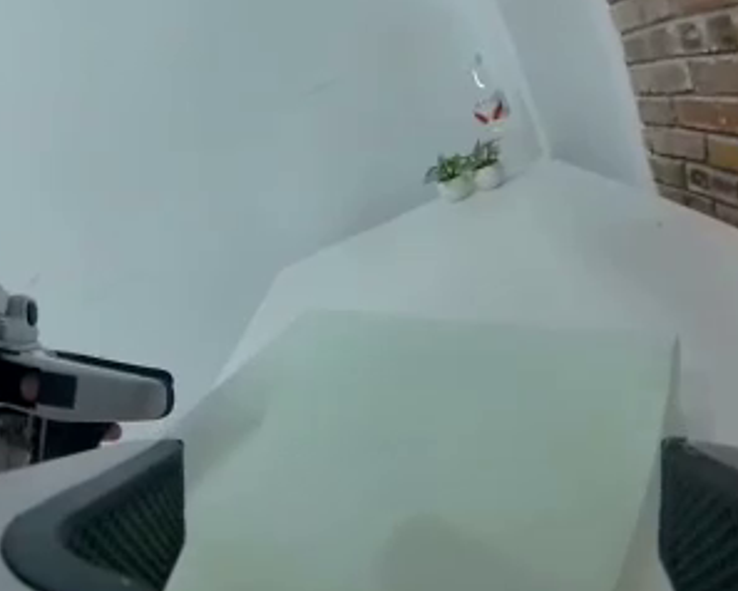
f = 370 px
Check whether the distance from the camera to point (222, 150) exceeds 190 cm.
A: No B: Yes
A
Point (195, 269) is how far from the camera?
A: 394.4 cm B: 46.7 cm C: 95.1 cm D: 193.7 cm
C
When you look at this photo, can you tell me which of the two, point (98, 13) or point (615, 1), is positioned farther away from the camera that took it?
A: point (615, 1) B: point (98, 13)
B
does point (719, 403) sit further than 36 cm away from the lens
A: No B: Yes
A
